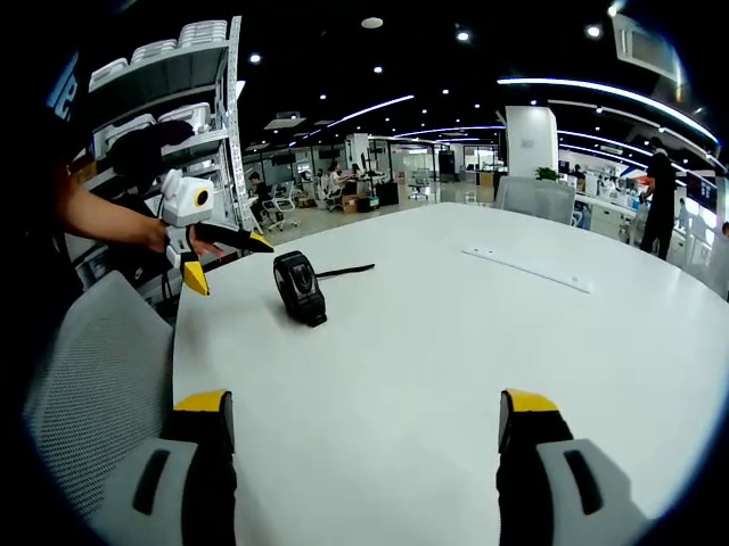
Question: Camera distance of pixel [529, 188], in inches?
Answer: 39.6 in

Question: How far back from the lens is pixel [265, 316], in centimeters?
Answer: 34.1 cm

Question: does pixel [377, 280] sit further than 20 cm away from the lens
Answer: Yes

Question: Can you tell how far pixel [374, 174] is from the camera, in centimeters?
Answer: 526.1 cm

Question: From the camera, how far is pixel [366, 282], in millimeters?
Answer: 413 mm

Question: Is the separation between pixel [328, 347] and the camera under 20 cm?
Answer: No

